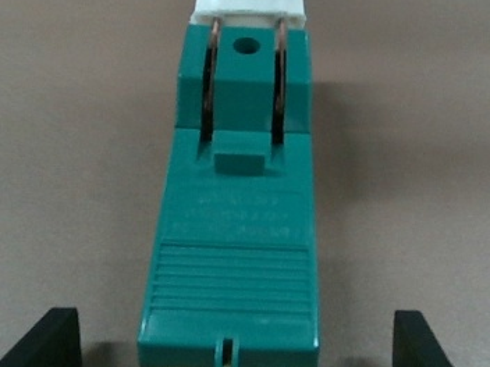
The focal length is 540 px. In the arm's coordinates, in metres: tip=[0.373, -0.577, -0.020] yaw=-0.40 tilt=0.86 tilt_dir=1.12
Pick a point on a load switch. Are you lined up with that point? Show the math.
Load switch: pixel (234, 216)
Spot straight below the gripper: (237, 341)
Gap right in the picture ~ -0.001 m
Gap up in the picture ~ 0.019 m
Picture right, in the arm's axes = (cos(yaw), sin(yaw)) = (cos(-0.40), sin(-0.40)) = (0.921, -0.389)
Picture up, in the arm's axes = (-sin(yaw), cos(yaw)) = (0.389, 0.921)
Move = gap right * picture right + gap up * picture up = -0.001 * (0.921, -0.389) + 0.019 * (0.389, 0.921) = (0.006, 0.018) m
Target = tip + move = (0.373, -0.577) + (0.006, 0.018) = (0.379, -0.559) m
Distance to move = sqrt(0.006**2 + 0.018**2) = 0.019 m
Lined up (within 0.02 m)? 0.019 < 0.02, so yes
